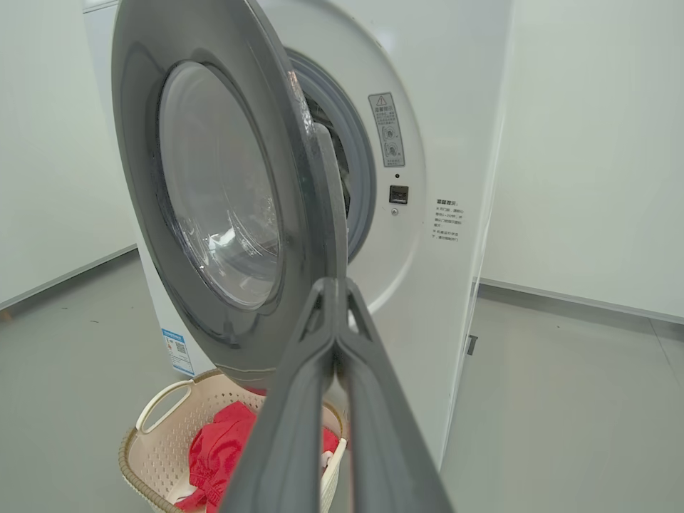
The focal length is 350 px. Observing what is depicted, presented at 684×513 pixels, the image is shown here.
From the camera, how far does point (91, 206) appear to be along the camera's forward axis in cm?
114.5

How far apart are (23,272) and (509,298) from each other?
1489mm

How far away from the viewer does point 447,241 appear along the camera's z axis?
390 mm

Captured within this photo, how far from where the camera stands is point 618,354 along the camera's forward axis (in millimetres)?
863

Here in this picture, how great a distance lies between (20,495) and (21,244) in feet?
2.531

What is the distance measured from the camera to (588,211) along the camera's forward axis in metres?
0.851

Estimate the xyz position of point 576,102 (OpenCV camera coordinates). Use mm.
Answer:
(494, -324, 779)

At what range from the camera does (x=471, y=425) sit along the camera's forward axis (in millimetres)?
662

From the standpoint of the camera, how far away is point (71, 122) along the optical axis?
1047 millimetres

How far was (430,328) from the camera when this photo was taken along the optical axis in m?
0.438

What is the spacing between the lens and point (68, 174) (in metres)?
1.060

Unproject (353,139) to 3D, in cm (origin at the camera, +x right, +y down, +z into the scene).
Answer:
(1.0, -13.1, 40.4)

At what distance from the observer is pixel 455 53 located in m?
0.324

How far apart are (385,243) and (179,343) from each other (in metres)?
0.496

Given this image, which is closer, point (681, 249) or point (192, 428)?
point (192, 428)

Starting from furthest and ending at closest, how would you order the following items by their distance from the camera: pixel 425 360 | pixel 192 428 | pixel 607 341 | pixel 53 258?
pixel 53 258 > pixel 607 341 > pixel 192 428 > pixel 425 360

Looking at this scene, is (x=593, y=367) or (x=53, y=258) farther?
(x=53, y=258)

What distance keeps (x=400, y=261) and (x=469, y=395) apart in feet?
1.494

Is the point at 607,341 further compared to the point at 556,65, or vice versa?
the point at 607,341

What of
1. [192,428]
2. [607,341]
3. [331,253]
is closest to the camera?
[331,253]

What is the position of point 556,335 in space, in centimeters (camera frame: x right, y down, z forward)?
(56.3, 20.9, 93.5)

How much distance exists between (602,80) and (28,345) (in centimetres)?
150.0

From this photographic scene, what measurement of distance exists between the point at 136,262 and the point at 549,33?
1467mm
